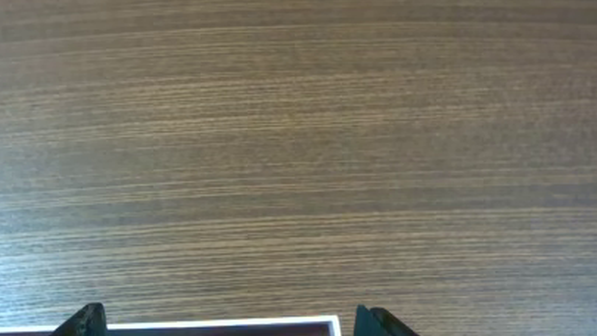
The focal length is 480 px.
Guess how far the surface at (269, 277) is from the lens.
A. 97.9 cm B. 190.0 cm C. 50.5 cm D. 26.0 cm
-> D
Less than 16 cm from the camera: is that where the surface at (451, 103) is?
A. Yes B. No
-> B
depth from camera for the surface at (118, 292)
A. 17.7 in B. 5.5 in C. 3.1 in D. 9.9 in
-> D
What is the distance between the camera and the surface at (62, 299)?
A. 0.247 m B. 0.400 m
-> A
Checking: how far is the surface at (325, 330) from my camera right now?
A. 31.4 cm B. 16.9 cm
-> B
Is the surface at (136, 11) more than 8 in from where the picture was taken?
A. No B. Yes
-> B
